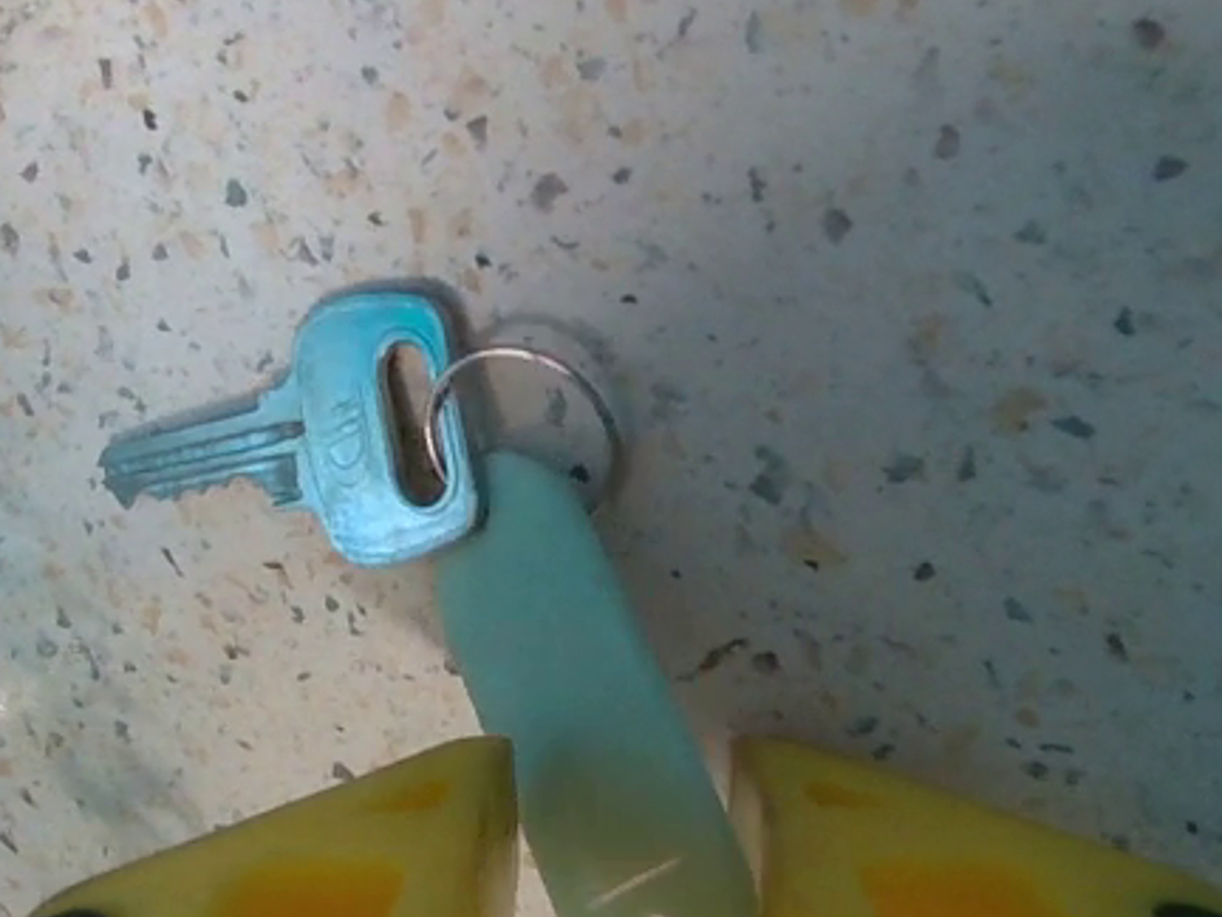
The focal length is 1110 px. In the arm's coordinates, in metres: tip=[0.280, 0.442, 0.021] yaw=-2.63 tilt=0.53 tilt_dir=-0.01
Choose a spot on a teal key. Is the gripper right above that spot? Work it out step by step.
Teal key: at (363, 434)
Where the gripper would land: (623, 793)
Offset right in the picture ≈ -0.027 m
Offset up in the picture ≈ 0.028 m
Picture right, in the arm's axes = (cos(yaw), sin(yaw)) = (cos(-2.63), sin(-2.63)) = (-0.872, -0.490)
Picture up, in the arm's axes = (-sin(yaw), cos(yaw)) = (0.490, -0.872)
Move = offset right · picture right + offset up · picture up = -0.027 · (-0.872, -0.490) + 0.028 · (0.490, -0.872) = (0.037, -0.011) m
Target = tip + move = (0.280, 0.442) + (0.037, -0.011) = (0.317, 0.431) m
Distance to move = √(0.037² + (-0.011)²) = 0.039 m
Lined up (within 0.02 m)? 0.039 ≥ 0.02, so no
